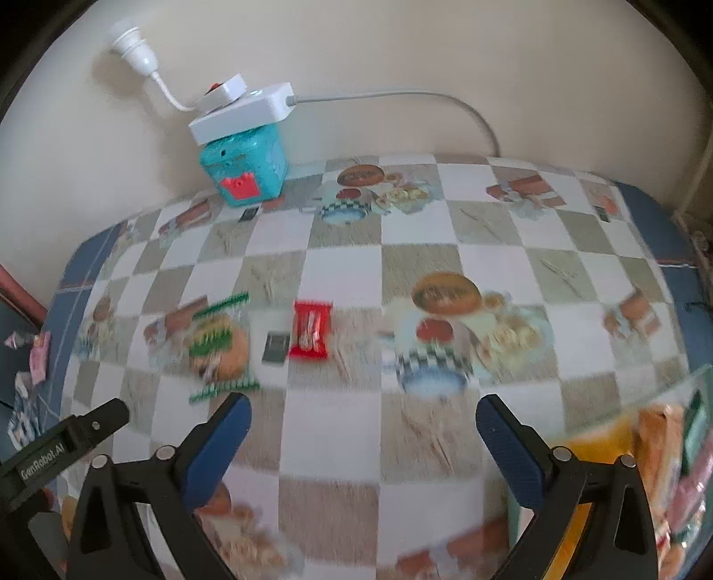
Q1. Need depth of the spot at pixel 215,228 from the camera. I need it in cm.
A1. 28.0 centimeters.

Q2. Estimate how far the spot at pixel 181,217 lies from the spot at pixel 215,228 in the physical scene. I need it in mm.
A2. About 94 millimeters, straight-line.

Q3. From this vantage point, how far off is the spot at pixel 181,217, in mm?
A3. I'd estimate 308 millimeters.

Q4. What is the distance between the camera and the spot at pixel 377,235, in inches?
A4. 9.4 inches or so.

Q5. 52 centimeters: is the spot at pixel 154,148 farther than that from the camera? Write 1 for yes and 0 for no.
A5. 0

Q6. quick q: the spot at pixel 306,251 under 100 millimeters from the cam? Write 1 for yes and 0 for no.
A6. 0

